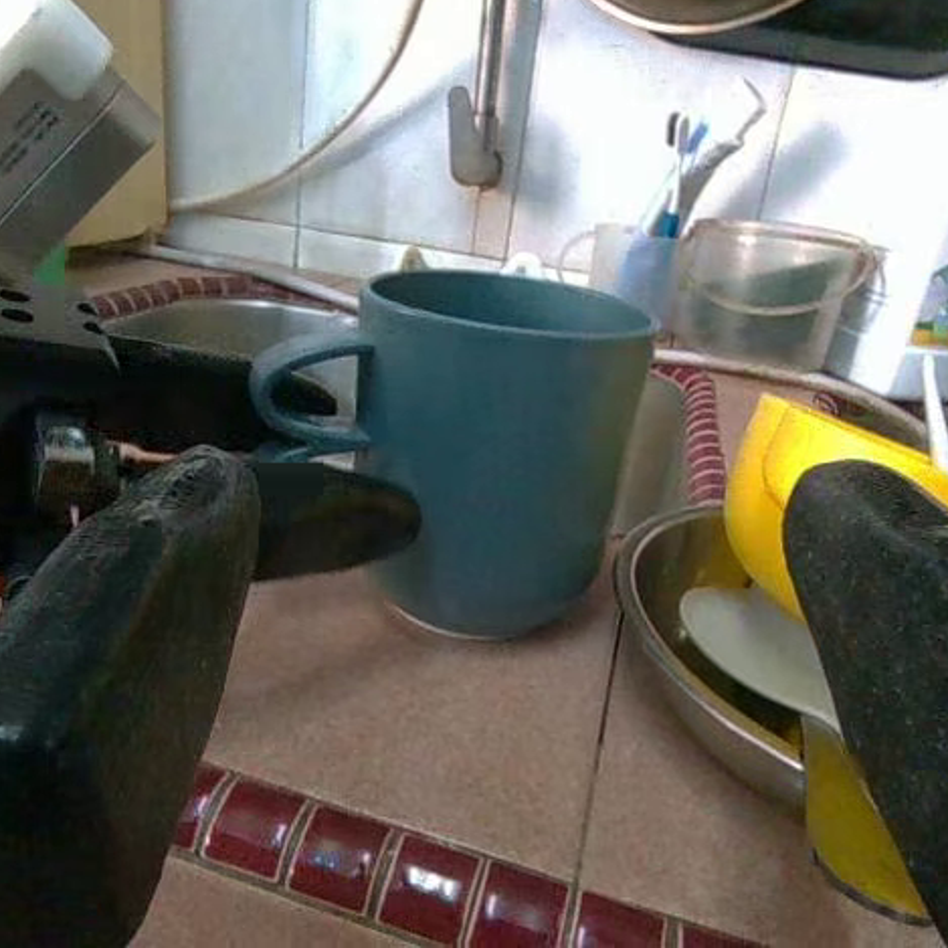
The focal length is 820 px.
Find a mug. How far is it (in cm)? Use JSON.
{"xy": [500, 383], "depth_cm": 20.0}
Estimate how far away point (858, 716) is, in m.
0.084
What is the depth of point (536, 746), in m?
0.205
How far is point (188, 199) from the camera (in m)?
0.750
